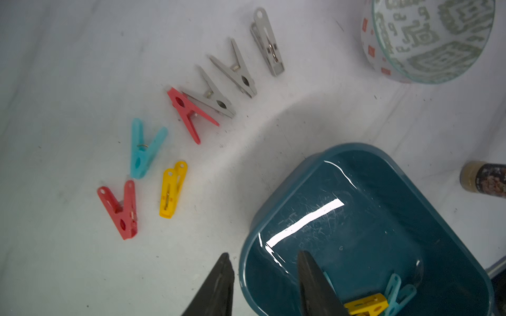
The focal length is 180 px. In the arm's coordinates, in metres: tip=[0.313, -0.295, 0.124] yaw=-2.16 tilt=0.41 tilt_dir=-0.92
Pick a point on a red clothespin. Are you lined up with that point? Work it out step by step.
Red clothespin: at (185, 108)
Going straight down, the gripper lands at: (247, 198)
Error right in the image ~ -0.061 m
Error up in the image ~ 0.091 m
Image right, in the arm's axes = (cos(yaw), sin(yaw)) = (cos(-2.16), sin(-2.16)) = (-0.556, -0.831)
Image up, in the arm's axes = (-sin(yaw), cos(yaw)) = (0.831, -0.556)
Move = error right * image right + error up * image up = -0.061 * (-0.556, -0.831) + 0.091 * (0.831, -0.556) = (0.110, 0.000) m
Target = tip + move = (0.313, -0.295) + (0.110, 0.000) = (0.423, -0.295) m
Length of the move = sqrt(0.110**2 + 0.000**2) = 0.110 m
Lined up (within 0.02 m)? 0.110 >= 0.02, so no
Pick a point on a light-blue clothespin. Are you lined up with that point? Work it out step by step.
Light-blue clothespin: at (143, 152)
Going straight down, the gripper lands at: (247, 198)
Error right in the image ~ -0.104 m
Error up in the image ~ 0.051 m
Image right, in the arm's axes = (cos(yaw), sin(yaw)) = (cos(-2.16), sin(-2.16)) = (-0.556, -0.831)
Image up, in the arm's axes = (-sin(yaw), cos(yaw)) = (0.831, -0.556)
Move = error right * image right + error up * image up = -0.104 * (-0.556, -0.831) + 0.051 * (0.831, -0.556) = (0.100, 0.058) m
Target = tip + move = (0.313, -0.295) + (0.100, 0.058) = (0.413, -0.237) m
Length of the move = sqrt(0.100**2 + 0.058**2) = 0.116 m
Lined up (within 0.02 m)? 0.116 >= 0.02, so no
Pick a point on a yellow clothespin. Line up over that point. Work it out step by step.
Yellow clothespin: at (174, 174)
Going straight down, the gripper lands at: (247, 198)
Error right in the image ~ -0.074 m
Error up in the image ~ 0.028 m
Image right, in the arm's axes = (cos(yaw), sin(yaw)) = (cos(-2.16), sin(-2.16)) = (-0.556, -0.831)
Image up, in the arm's axes = (-sin(yaw), cos(yaw)) = (0.831, -0.556)
Move = error right * image right + error up * image up = -0.074 * (-0.556, -0.831) + 0.028 * (0.831, -0.556) = (0.064, 0.046) m
Target = tip + move = (0.313, -0.295) + (0.064, 0.046) = (0.377, -0.249) m
Length of the move = sqrt(0.064**2 + 0.046**2) = 0.079 m
Lined up before moving (within 0.02 m)? 0.079 >= 0.02, so no
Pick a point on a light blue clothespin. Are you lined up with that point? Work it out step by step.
Light blue clothespin: at (394, 295)
Going straight down, the gripper lands at: (247, 198)
Error right in the image ~ 0.179 m
Error up in the image ~ -0.120 m
Image right, in the arm's axes = (cos(yaw), sin(yaw)) = (cos(-2.16), sin(-2.16)) = (-0.556, -0.831)
Image up, in the arm's axes = (-sin(yaw), cos(yaw)) = (0.831, -0.556)
Move = error right * image right + error up * image up = 0.179 * (-0.556, -0.831) + (-0.120) * (0.831, -0.556) = (-0.199, -0.082) m
Target = tip + move = (0.313, -0.295) + (-0.199, -0.082) = (0.114, -0.377) m
Length of the move = sqrt((-0.199)**2 + (-0.082)**2) = 0.215 m
Lined up (within 0.02 m)? 0.215 >= 0.02, so no
